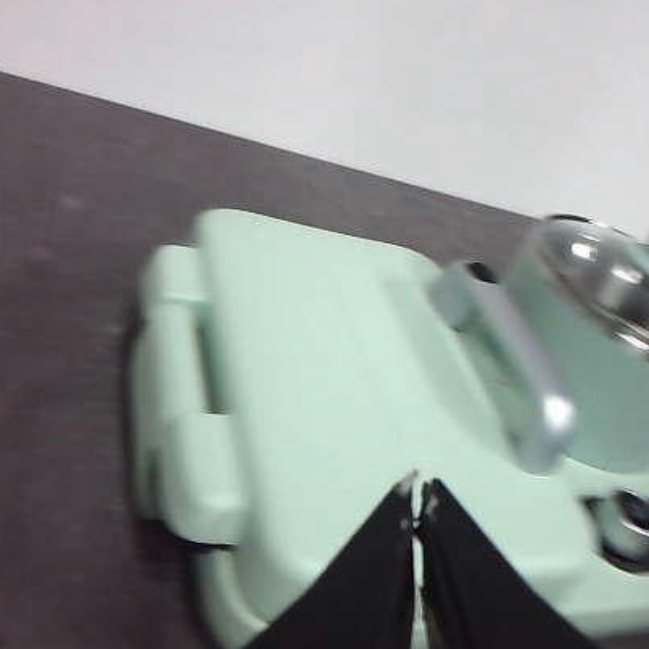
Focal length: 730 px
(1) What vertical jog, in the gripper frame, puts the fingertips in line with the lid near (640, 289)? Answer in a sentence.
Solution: It's 2.4in down.
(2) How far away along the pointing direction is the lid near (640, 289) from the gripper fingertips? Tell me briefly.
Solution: Close to 12.5in.
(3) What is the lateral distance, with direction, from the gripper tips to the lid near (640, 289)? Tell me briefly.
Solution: 5.2in to the right or so.
